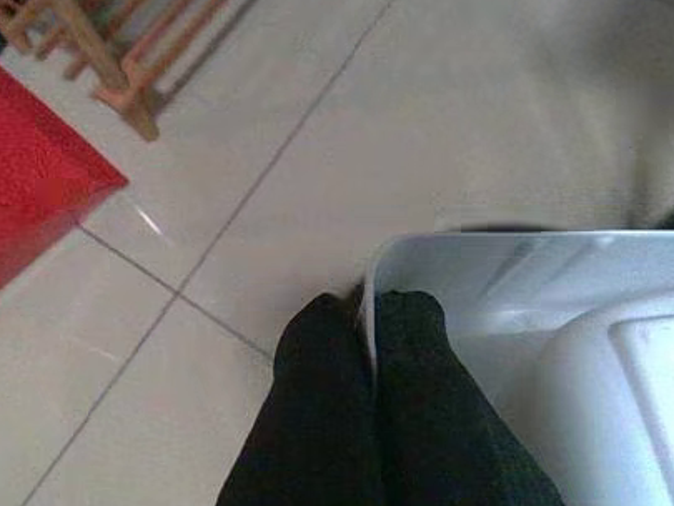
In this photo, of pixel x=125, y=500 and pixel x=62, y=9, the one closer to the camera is pixel x=62, y=9.
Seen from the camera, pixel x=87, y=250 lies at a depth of 70.5 centimetres.
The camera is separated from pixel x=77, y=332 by 68.0 centimetres.
